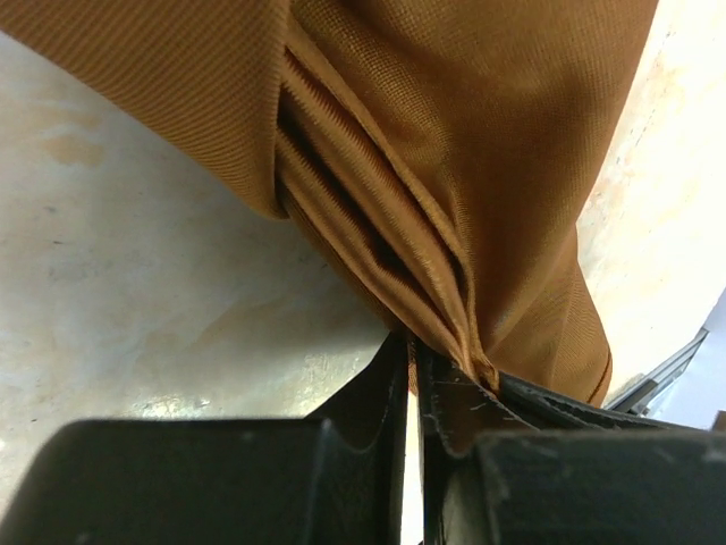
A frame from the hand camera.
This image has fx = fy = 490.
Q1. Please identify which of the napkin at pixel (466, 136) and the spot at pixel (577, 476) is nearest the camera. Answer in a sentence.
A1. The spot at pixel (577, 476) is closer to the camera.

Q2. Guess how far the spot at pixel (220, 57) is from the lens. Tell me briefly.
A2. 6.9cm, roughly.

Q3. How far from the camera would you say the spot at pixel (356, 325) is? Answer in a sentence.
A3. The camera is 13.6cm from the spot at pixel (356, 325).

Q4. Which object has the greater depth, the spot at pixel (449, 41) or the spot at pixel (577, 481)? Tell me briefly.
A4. Looks like the spot at pixel (449, 41).

